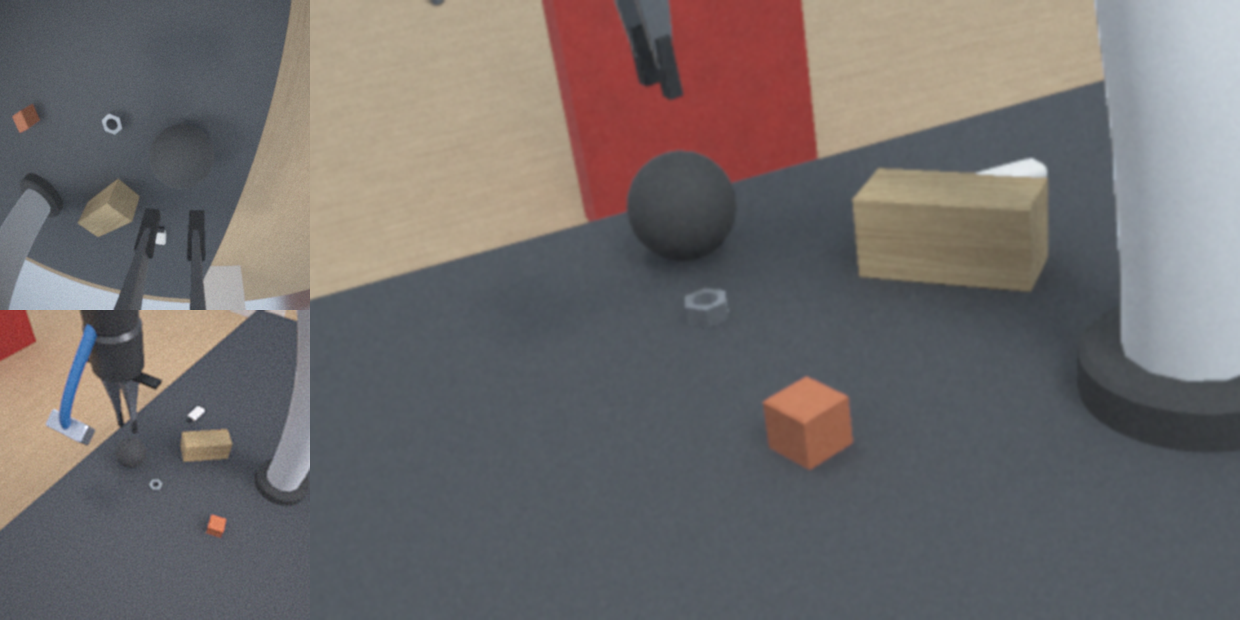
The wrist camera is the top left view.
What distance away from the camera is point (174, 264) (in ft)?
1.171

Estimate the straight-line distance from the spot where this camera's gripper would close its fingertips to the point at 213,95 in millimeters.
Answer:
106

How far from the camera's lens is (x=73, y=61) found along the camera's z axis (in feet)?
0.516

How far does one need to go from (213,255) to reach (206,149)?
0.276m

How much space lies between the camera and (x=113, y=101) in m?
0.174

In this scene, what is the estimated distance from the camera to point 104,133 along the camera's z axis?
0.644 feet

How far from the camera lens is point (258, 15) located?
0.336ft

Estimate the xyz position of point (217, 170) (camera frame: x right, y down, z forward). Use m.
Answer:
(0.069, 0.018, 0.196)

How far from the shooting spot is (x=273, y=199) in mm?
1047

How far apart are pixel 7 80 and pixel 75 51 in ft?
0.413

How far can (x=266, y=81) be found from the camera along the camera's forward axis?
13.2 cm

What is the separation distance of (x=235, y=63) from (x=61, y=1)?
18.1 cm

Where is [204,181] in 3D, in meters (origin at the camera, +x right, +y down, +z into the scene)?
(0.057, 0.032, 0.209)

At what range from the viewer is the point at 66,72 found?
6.48 inches

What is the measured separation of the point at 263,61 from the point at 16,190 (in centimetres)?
46.7

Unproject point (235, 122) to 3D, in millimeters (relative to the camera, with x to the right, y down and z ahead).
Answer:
(75, -31, 161)

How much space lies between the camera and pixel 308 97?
0.644 m

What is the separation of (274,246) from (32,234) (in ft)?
6.336

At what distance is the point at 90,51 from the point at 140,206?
0.659 feet
